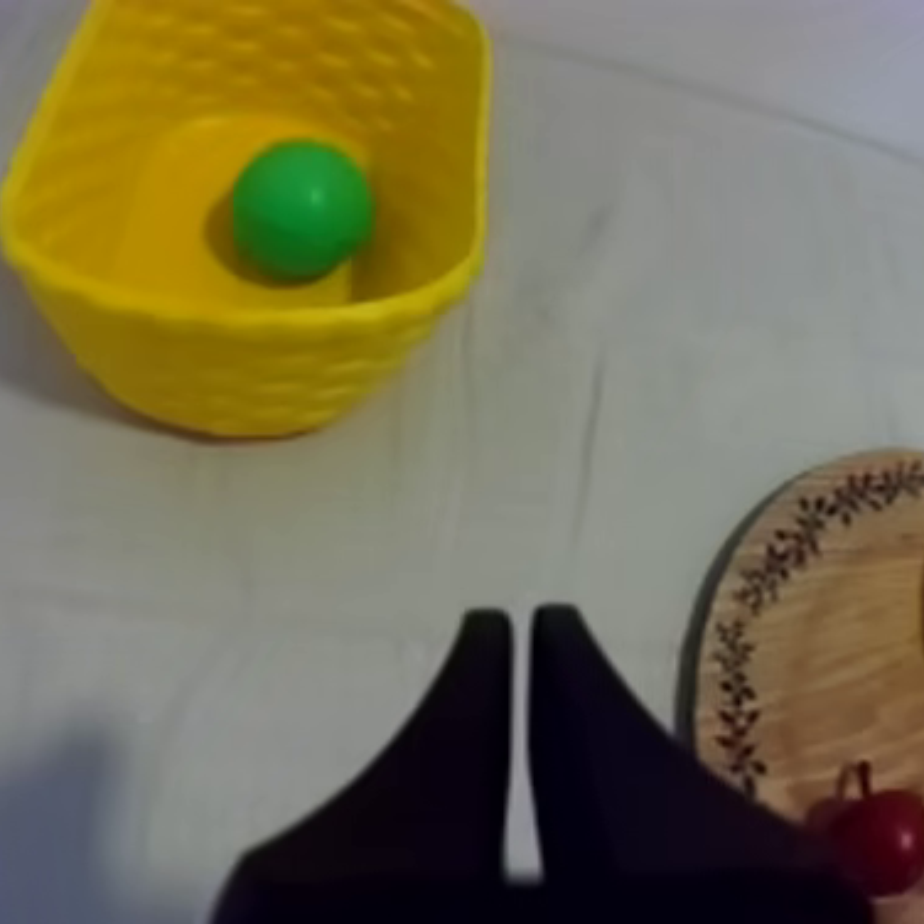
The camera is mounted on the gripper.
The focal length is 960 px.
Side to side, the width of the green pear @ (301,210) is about 68 mm.
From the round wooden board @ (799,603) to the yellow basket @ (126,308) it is 334 mm.
